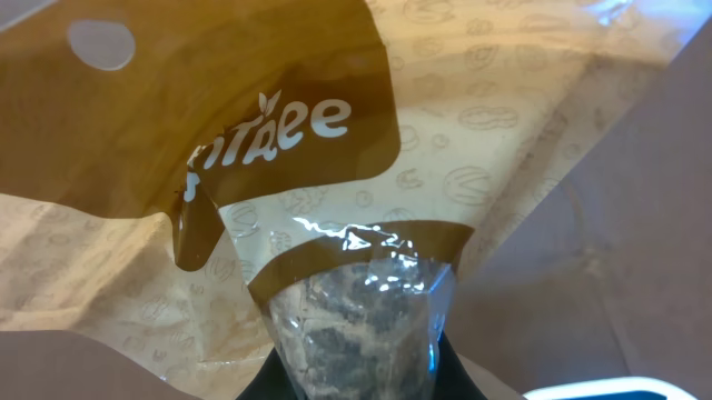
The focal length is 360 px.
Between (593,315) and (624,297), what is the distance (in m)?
0.021

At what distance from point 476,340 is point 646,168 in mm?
151

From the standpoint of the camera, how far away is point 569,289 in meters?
0.231

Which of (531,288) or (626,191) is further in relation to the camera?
(531,288)

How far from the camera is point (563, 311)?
0.236 metres

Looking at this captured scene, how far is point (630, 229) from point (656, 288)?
43 mm

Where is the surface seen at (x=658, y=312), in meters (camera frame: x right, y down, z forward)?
(0.187, 0.070, 0.222)

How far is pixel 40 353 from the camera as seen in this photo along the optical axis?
345mm

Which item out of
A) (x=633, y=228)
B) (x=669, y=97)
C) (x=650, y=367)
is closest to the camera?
(x=669, y=97)

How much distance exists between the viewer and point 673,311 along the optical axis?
22.0cm

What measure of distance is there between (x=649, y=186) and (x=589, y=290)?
0.073m

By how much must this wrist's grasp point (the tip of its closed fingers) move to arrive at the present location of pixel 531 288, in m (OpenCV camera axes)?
(0.115, 0.024, 0.141)

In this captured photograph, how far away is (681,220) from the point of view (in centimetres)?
20.4

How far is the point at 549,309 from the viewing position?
0.237 metres

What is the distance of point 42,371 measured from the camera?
1.145 ft

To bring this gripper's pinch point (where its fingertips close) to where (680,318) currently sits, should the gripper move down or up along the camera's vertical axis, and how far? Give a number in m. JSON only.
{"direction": "down", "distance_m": 0.039}

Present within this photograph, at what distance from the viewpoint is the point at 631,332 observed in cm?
22.9

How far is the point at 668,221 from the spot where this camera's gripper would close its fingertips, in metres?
0.212

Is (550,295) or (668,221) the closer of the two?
(668,221)

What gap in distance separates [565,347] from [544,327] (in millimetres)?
20

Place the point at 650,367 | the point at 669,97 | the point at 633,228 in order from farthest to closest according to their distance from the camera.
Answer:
the point at 650,367, the point at 633,228, the point at 669,97

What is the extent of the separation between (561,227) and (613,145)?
2.15 inches

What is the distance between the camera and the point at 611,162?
0.202 m

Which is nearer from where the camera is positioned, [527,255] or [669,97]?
[669,97]

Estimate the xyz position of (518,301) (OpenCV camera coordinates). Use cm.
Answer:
(10.8, 6.7, 24.0)

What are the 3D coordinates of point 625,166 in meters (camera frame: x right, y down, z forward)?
(0.151, -0.020, 0.201)
